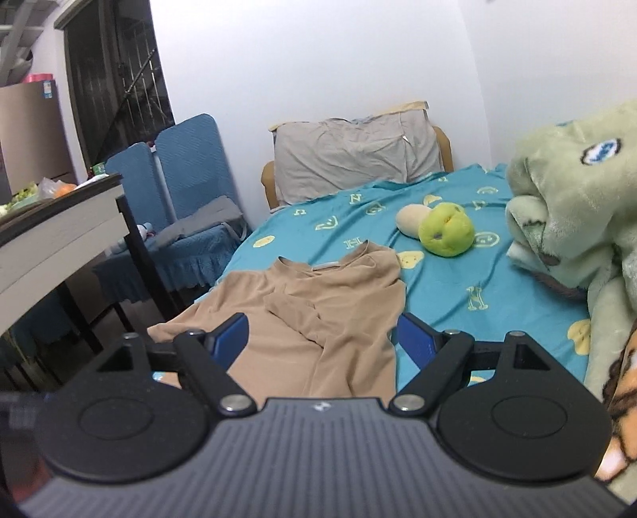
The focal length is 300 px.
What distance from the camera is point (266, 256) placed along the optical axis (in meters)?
0.788

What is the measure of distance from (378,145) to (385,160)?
0.067m

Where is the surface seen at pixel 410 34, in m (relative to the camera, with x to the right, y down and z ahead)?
(0.391, -0.967, 1.053)

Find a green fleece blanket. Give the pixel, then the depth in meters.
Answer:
(573, 223), 0.245 meters

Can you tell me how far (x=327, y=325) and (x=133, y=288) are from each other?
3.958 feet

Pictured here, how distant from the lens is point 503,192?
816mm

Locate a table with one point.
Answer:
(60, 227)

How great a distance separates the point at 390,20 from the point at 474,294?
4.110ft

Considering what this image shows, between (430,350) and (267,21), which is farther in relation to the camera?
(267,21)

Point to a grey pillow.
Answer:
(350, 157)

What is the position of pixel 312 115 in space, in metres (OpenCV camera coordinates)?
(-0.055, -0.602, 1.263)

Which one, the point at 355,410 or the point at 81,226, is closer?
the point at 355,410

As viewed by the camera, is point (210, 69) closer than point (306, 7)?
No

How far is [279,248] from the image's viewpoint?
80.6 centimetres

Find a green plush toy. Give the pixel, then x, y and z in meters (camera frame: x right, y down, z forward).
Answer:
[446, 229], at (0.248, -0.035, 0.568)

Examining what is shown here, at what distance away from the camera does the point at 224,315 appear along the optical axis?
0.532m

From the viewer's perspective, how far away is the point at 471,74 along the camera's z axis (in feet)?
3.584

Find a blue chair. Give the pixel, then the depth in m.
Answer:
(187, 187), 1.399 m

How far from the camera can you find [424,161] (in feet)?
3.567

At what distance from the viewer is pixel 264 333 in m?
0.458

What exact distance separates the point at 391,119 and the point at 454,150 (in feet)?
1.195

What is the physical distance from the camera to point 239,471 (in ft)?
0.120
